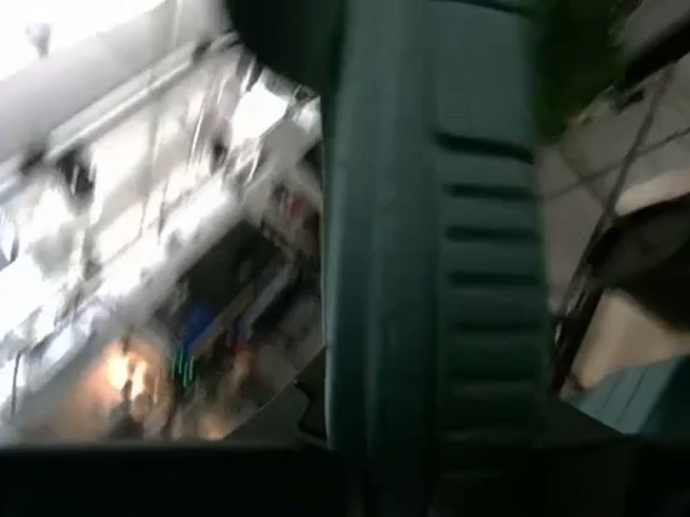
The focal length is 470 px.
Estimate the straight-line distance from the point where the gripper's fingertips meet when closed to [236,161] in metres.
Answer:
4.224

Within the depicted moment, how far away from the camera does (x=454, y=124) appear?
0.060 meters

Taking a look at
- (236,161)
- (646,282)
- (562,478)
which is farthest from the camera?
(236,161)

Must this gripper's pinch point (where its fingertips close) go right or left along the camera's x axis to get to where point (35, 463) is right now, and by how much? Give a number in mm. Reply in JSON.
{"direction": "left", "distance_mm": 35}

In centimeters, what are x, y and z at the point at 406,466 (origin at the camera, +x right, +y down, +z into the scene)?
(0.7, 2.5, 5.5)

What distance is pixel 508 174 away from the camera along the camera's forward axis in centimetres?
6.1

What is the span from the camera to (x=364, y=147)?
0.060 m

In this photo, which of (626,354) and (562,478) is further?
(626,354)

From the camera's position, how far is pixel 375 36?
0.061 m

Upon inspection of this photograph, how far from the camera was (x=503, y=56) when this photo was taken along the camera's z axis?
0.202ft

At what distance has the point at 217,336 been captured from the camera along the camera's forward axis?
3.778 m

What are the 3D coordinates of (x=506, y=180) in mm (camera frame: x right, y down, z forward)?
(21, -10, 61)

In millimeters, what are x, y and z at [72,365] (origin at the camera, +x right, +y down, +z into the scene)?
(-2230, 879, 3814)

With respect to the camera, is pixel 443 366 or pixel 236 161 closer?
pixel 443 366

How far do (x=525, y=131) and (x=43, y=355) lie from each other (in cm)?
451.9

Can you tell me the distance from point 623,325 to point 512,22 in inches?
25.67

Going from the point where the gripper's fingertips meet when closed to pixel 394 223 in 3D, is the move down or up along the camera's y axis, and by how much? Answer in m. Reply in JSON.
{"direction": "up", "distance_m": 0.025}

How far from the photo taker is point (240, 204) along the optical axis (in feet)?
13.498

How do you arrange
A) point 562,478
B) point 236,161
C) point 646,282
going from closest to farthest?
point 562,478
point 646,282
point 236,161

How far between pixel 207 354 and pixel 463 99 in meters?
3.948

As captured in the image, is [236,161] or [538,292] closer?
[538,292]

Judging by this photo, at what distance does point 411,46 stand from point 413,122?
0.010 meters

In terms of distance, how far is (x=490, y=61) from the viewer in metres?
0.061

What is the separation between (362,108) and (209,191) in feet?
13.962

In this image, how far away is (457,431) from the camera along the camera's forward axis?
55mm

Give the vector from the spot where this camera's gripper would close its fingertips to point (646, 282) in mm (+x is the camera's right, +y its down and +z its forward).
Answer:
(310, 5, 378)

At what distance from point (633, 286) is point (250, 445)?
56.5 cm
